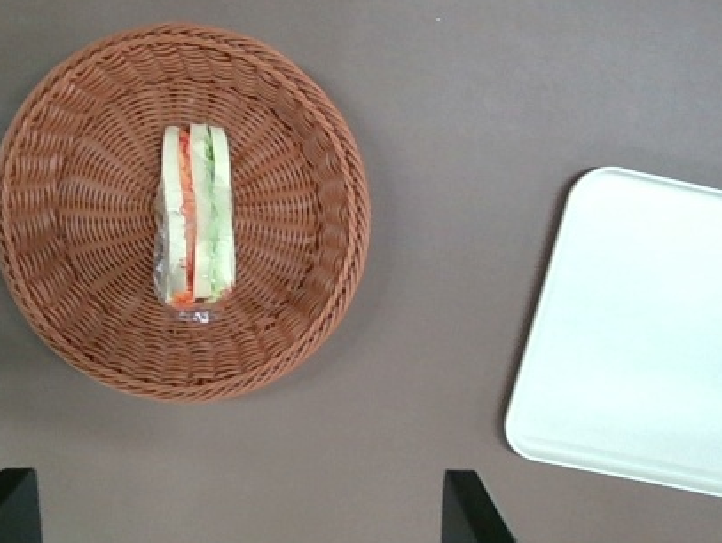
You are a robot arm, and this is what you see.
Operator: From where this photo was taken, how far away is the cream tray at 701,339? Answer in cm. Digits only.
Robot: 62.6
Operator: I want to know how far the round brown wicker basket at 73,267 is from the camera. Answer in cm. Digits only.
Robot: 56.2
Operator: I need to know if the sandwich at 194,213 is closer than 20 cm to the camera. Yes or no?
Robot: No
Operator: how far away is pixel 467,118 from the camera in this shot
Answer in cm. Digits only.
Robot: 57.6
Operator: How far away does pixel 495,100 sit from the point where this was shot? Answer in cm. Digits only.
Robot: 57.5
